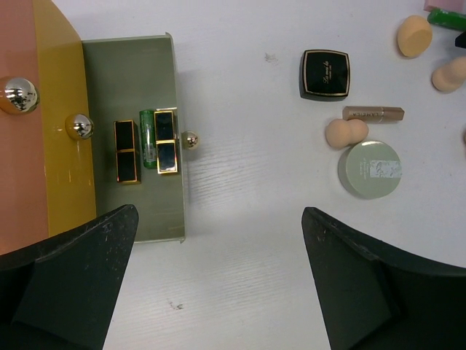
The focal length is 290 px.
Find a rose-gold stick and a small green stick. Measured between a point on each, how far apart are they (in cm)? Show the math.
Rose-gold stick: at (373, 113), depth ≈ 38.1 cm
Small green stick: at (147, 138), depth ≈ 33.4 cm
Difference across the image ≈ 29.3 cm
Depth difference = 38.1 − 33.4 = 4.7 cm
Straight-line distance = √(difference across the image² + depth difference²) = √(29.3² + 4.7²) = 29.7 cm
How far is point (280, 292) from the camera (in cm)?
37.0
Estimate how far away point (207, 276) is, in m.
0.367
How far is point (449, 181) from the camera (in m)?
0.396
